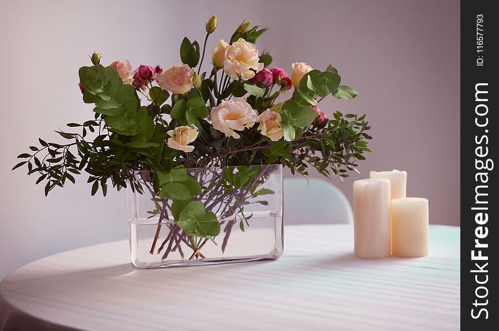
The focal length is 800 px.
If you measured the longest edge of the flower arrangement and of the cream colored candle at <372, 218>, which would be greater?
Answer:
The flower arrangement
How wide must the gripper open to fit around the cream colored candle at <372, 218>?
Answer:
Roughly 0.06 metres
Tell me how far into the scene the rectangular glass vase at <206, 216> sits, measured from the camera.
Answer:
Roughly 1.21 metres
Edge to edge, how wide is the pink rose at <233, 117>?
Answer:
Roughly 0.07 metres
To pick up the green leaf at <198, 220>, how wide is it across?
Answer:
Roughly 0.05 metres
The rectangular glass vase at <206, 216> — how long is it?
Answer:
Roughly 0.24 metres
